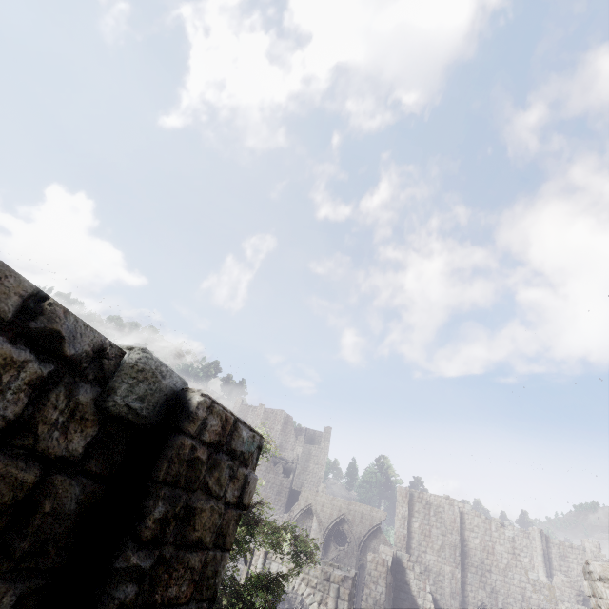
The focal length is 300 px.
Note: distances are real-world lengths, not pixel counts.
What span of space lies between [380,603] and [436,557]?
1618cm

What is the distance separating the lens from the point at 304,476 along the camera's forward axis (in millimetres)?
55594

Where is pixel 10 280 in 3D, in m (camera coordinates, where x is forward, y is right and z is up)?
(1.56, -1.50, 0.12)

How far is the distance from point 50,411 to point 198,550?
1.61 meters

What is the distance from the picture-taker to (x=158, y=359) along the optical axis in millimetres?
2352

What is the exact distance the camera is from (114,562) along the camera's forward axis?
72.8 inches

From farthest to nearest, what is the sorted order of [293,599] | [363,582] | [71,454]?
1. [363,582]
2. [293,599]
3. [71,454]

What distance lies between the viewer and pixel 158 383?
7.64 ft

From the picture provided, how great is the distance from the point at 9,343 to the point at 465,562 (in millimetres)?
41629

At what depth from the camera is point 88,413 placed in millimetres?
1914

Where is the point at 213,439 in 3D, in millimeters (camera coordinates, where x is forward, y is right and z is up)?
(2559, -764, -1131)

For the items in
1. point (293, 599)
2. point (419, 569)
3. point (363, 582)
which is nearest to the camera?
point (419, 569)

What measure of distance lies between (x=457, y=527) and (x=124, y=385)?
4056 centimetres

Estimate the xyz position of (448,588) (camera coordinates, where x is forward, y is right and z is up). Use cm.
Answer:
(2894, 1370, -2699)

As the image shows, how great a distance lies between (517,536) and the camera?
36469 mm

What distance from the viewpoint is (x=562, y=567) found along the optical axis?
3378 cm

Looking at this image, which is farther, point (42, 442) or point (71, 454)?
point (71, 454)

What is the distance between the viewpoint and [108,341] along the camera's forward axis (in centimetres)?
204

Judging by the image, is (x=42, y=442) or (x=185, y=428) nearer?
(x=42, y=442)

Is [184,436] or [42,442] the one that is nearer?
[42,442]

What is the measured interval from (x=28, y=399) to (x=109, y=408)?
0.45 metres

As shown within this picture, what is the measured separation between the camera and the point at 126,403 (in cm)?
208

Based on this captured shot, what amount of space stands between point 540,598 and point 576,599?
2611mm
